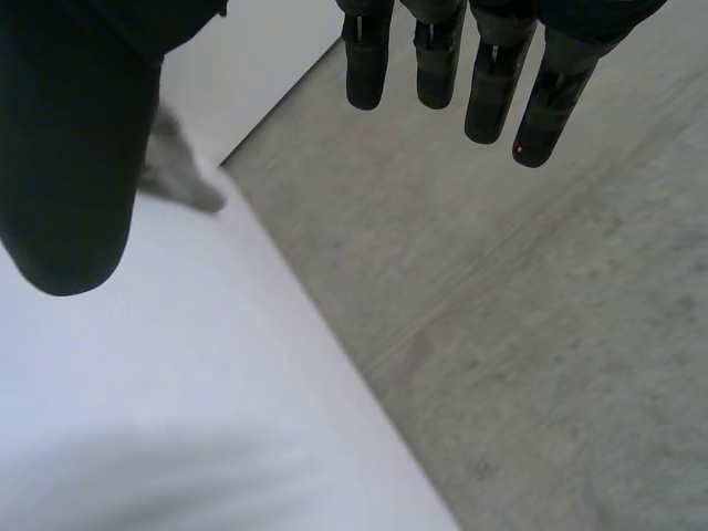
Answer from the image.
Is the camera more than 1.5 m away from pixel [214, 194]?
Nope

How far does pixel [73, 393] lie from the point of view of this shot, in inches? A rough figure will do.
Approx. 11 in

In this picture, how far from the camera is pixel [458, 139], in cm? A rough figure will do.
Approx. 73 cm

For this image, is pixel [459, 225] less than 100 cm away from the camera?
Yep

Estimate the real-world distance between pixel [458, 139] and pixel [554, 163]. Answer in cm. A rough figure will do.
Approx. 16 cm

